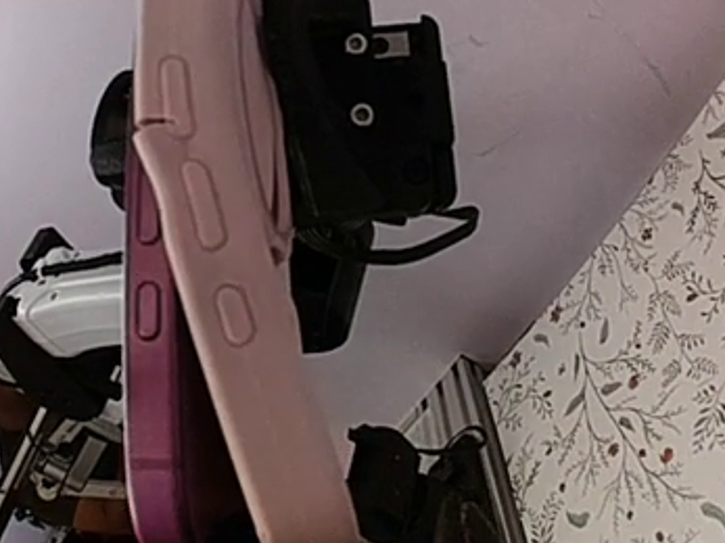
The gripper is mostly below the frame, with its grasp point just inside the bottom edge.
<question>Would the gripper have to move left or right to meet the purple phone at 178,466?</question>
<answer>left</answer>
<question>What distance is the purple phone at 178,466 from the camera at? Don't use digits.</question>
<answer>eight centimetres</answer>
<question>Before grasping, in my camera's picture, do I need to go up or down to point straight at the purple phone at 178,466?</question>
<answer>up</answer>
